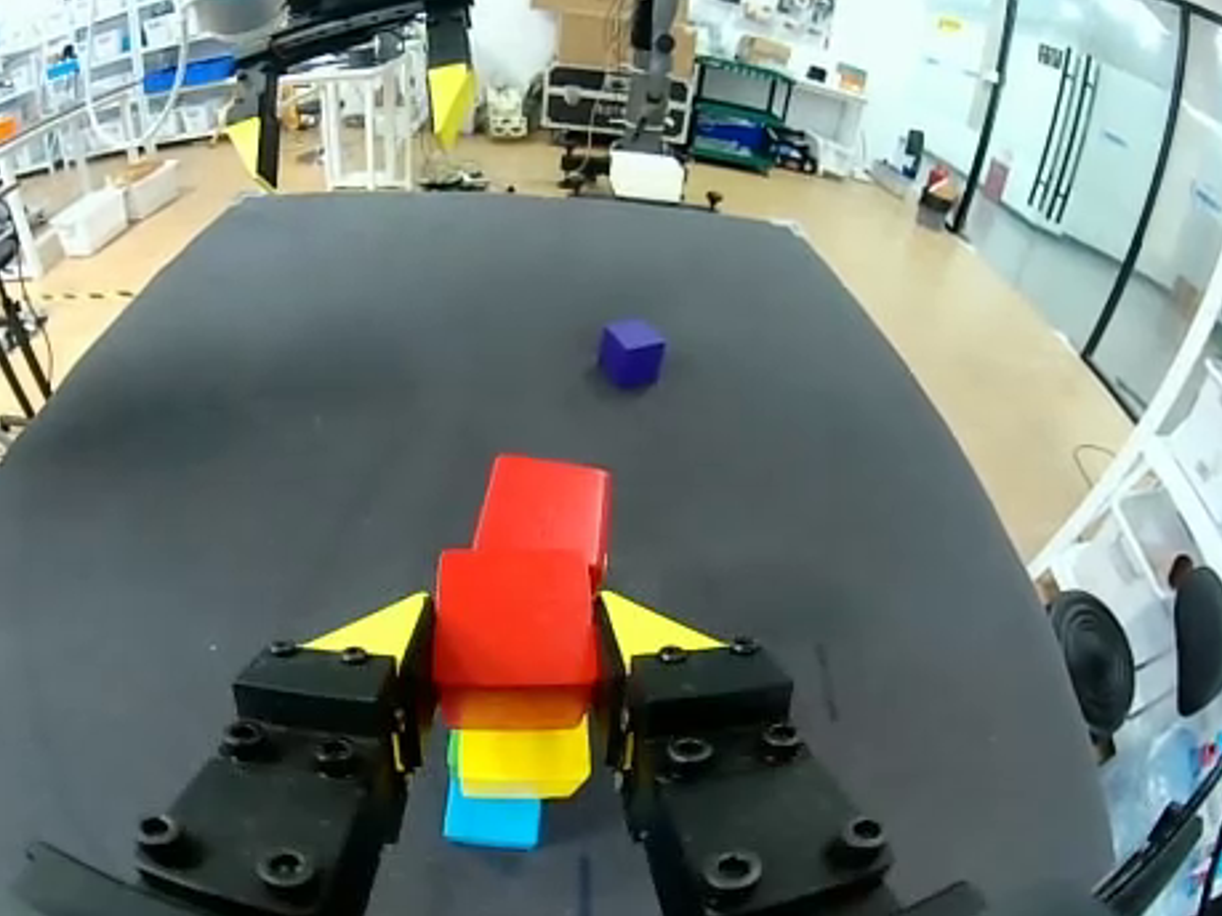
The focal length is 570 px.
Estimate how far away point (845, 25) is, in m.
3.227
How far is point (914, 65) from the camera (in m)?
3.302
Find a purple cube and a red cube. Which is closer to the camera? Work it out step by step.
Purple cube: pixel (632, 347), depth ~ 34.2 cm
Red cube: pixel (512, 613), depth ~ 9.9 cm
Depths: 9.9 < 34.2
Closer: red cube
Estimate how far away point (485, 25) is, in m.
3.345
